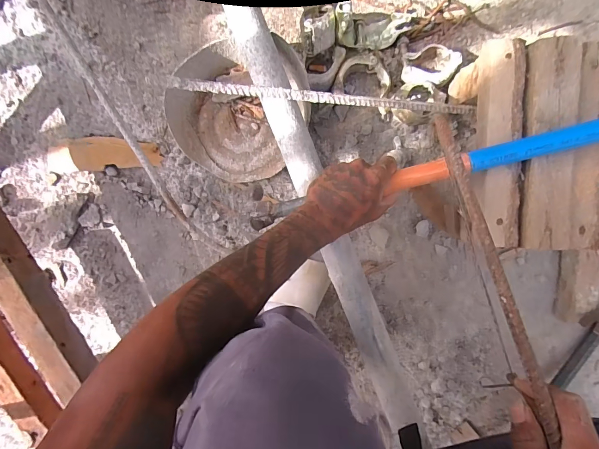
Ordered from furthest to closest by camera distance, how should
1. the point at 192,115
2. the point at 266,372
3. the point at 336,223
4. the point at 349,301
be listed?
1. the point at 192,115
2. the point at 349,301
3. the point at 336,223
4. the point at 266,372

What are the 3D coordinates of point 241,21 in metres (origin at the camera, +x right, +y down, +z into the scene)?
(-0.076, -0.268, 0.448)

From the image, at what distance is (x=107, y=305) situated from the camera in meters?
0.646

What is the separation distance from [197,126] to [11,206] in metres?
0.392

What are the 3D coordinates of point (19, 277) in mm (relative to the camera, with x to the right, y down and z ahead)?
(-401, 76, 487)

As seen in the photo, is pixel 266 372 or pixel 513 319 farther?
pixel 513 319

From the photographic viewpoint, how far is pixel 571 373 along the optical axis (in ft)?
1.919

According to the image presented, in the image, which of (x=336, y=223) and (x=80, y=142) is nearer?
(x=336, y=223)

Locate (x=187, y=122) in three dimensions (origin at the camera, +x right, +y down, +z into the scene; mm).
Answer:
(-189, -174, 577)

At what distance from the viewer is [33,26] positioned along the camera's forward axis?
23.35 inches

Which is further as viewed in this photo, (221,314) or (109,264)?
(109,264)

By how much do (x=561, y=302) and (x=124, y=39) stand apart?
872 mm

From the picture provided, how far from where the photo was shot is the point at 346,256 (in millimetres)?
474

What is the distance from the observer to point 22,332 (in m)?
0.497

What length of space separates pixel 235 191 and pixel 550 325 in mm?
607

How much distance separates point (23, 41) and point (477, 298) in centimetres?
92.1

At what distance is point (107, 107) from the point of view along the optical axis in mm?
506

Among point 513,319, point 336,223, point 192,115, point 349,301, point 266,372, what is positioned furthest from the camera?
point 192,115

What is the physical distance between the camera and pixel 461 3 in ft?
1.796

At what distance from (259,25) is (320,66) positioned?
15.4 cm

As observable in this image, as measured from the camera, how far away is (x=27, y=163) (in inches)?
24.81

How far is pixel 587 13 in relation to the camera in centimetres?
53.9

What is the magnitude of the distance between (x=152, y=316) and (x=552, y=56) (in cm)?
50.2
